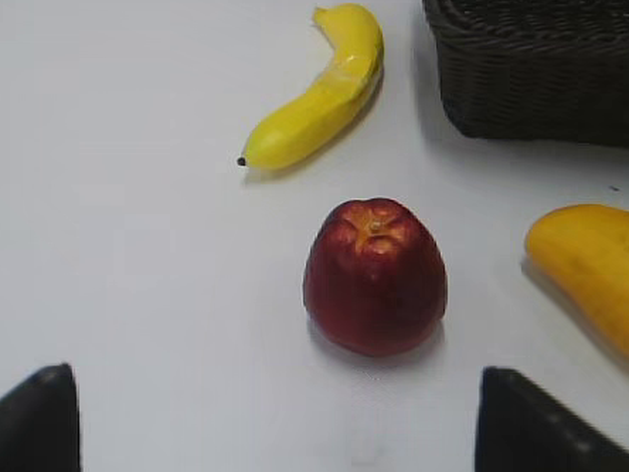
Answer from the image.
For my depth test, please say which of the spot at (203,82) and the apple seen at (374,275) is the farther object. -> The spot at (203,82).
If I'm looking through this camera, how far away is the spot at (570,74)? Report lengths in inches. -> 15.8 inches.
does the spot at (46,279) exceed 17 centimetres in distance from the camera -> Yes.
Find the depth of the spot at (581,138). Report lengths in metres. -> 0.456 metres.
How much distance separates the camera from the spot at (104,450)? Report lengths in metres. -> 0.333 metres.
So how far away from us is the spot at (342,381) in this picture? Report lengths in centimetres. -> 36.8 centimetres.
